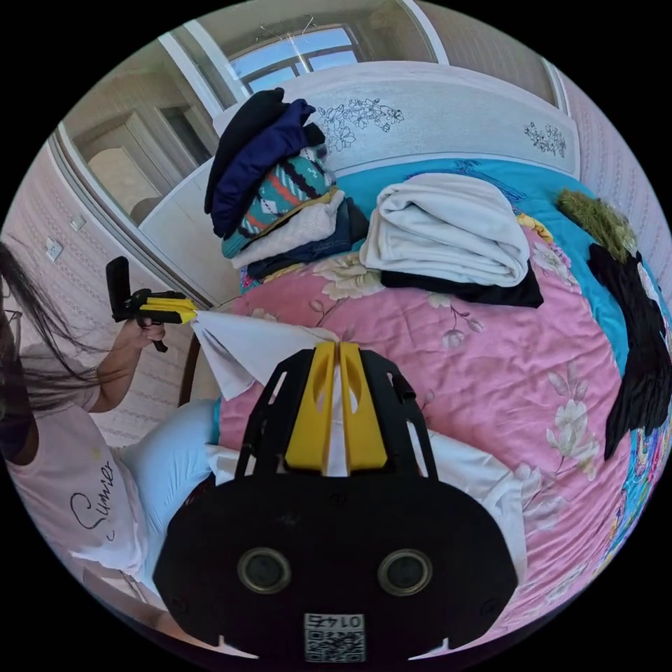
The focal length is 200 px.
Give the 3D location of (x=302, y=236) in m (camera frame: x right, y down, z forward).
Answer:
(-0.080, -0.251, 0.416)

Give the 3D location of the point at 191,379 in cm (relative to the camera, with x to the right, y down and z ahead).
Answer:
(-119.9, 28.9, 134.0)

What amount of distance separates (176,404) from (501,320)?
1.821 meters

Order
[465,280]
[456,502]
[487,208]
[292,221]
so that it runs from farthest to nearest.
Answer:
[292,221] > [465,280] > [487,208] > [456,502]

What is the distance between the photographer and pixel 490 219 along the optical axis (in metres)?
0.193

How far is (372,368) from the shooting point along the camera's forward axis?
95 millimetres

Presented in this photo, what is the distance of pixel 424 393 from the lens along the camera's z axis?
10.12 inches

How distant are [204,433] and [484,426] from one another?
0.553 metres

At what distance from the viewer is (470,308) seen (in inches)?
11.08

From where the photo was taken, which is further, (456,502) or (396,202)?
(396,202)

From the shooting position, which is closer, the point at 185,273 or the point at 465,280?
the point at 465,280

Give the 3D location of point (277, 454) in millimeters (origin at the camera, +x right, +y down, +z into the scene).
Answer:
(-20, 38, 59)

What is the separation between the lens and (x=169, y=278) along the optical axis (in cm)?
110.4

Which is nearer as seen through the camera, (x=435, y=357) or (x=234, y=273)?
(x=435, y=357)

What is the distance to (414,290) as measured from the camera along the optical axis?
13.31 inches

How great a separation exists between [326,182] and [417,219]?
224mm

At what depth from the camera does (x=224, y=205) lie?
0.314 meters

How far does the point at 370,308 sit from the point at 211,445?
43.3cm

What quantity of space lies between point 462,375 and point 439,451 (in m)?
0.111

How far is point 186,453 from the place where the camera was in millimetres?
341

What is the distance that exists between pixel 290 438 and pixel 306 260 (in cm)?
47.1

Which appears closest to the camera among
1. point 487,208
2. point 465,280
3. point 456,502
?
point 456,502

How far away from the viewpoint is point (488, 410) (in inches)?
8.51
